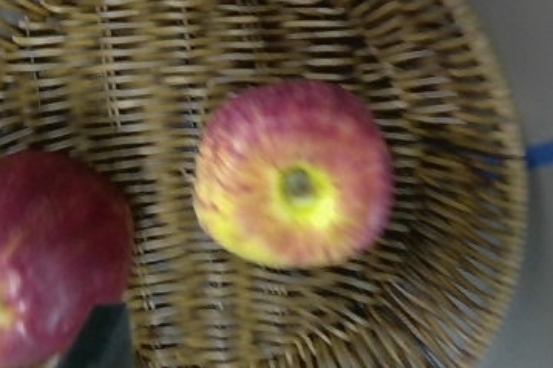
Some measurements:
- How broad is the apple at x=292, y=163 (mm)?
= 61
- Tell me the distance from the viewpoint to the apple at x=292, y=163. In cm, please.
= 21.4
